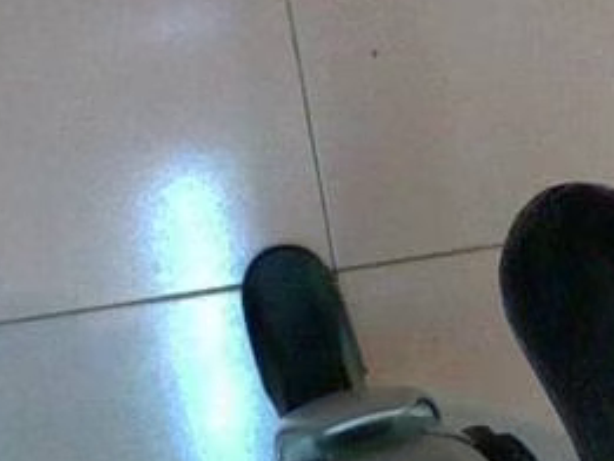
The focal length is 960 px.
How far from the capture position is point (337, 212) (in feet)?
2.220

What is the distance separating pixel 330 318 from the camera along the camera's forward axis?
25.64 inches

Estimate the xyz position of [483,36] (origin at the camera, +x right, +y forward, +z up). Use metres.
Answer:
(0.120, 0.675, 0.136)

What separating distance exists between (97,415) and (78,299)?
8.4 cm

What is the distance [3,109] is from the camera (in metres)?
0.663

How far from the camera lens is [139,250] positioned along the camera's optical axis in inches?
26.36

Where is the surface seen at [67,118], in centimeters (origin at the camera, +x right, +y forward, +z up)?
(-17.5, 66.5, 8.1)

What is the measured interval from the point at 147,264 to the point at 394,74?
220 mm

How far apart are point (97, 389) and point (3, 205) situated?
150 mm

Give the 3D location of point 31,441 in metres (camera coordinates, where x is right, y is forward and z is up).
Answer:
(-0.200, 0.672, -0.153)

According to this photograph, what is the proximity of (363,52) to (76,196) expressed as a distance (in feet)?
0.749

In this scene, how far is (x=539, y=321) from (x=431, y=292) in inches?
23.01

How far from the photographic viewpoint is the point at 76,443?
2.209ft

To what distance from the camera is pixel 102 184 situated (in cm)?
66.7

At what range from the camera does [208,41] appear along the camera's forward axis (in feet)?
2.186

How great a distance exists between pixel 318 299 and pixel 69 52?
250mm

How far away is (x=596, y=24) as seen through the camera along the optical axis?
26.70 inches

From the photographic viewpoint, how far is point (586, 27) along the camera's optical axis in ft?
2.224
